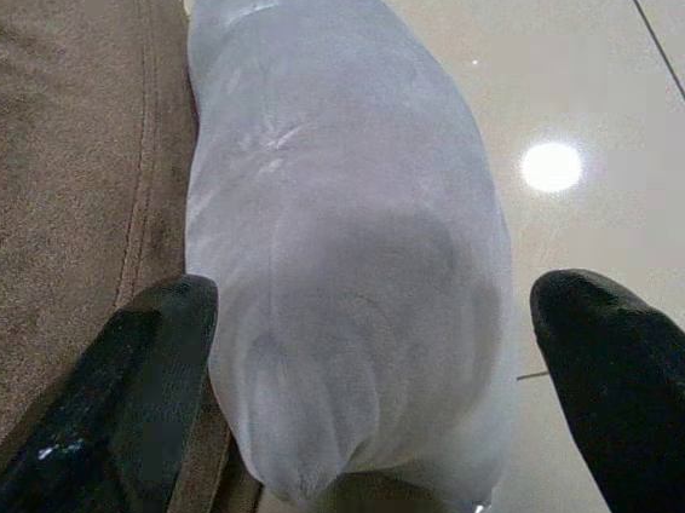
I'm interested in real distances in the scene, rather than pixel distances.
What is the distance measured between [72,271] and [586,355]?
0.16m

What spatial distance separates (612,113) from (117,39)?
0.49 m

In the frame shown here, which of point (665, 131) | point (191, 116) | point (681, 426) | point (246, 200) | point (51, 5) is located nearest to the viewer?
point (681, 426)

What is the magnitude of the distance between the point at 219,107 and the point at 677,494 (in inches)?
7.18

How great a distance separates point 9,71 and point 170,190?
7.2cm

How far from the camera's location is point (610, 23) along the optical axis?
21.67 inches

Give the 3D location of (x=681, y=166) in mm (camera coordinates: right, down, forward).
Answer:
(341, -91, 494)

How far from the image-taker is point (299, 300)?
12.9 cm

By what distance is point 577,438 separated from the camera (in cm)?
8.9

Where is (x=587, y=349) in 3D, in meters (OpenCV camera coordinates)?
(0.042, 0.016, 0.084)

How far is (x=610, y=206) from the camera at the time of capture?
49.5 cm

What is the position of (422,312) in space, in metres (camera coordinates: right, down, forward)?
(0.022, 0.015, 0.137)

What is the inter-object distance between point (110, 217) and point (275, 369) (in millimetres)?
103

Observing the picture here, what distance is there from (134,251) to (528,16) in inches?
21.84

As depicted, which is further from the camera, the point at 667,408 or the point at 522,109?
the point at 522,109

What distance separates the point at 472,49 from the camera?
1.870 ft

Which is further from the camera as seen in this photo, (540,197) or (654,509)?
(540,197)

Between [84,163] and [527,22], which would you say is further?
[527,22]

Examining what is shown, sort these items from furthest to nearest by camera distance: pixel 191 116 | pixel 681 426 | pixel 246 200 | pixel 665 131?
pixel 665 131 → pixel 191 116 → pixel 246 200 → pixel 681 426

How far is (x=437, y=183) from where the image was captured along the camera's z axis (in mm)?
149

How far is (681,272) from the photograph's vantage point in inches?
18.32

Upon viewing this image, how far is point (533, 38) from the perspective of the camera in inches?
22.09

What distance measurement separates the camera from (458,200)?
0.493 ft
